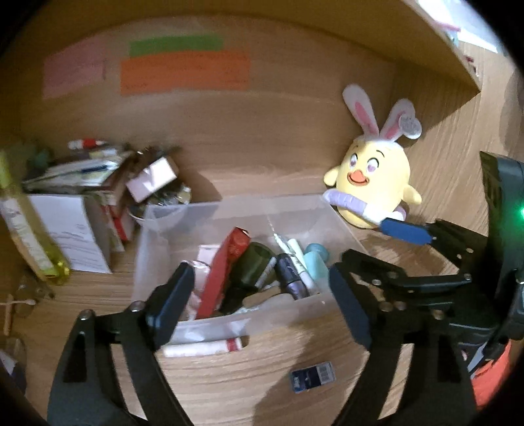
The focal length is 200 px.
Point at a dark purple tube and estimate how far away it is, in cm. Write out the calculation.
Location: (288, 272)
Opposite edges: (279, 283), (298, 272)
Apparent span = √((298 − 279)² + (283 − 272)²) = 22 px
True span ≈ 2.8 cm
Depth = focal length × true span ÷ apparent span = 200 × 2.8 ÷ 22 = 25.5 cm
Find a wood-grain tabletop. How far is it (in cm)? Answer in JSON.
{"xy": [246, 377], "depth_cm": 15.9}
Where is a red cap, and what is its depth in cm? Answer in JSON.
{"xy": [234, 344], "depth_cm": 17.7}
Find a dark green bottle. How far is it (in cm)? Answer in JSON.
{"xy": [252, 262], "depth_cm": 22.8}
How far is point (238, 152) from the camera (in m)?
0.348
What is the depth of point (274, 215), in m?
0.305
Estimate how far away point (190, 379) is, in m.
0.147
